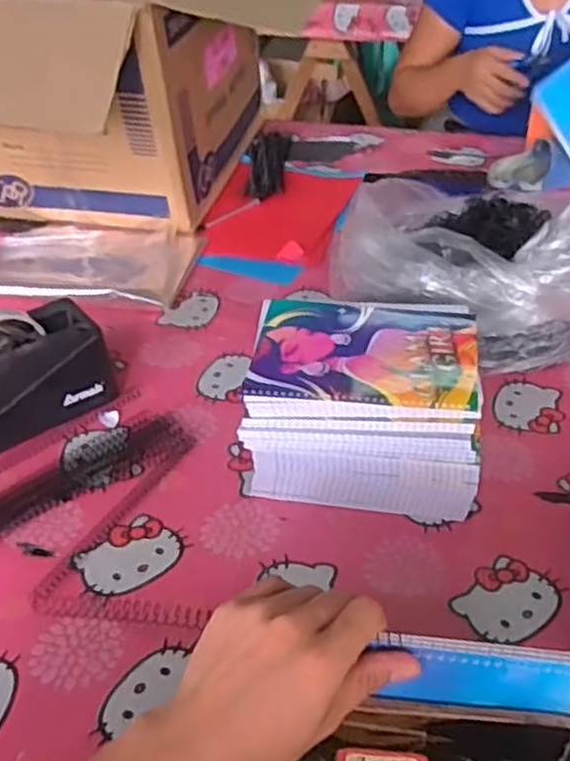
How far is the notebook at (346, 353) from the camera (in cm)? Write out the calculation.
Opposite edges: (249, 360), (480, 371)
Physical span ≈ 20.4 cm
Span in pixels = √((480 − 249)² + (371 − 360)²) = 231 px
Focal length ≈ 730 px
Depth = focal length × physical span ÷ span in pixels = 730 × 20.4 ÷ 231 = 64.5 cm
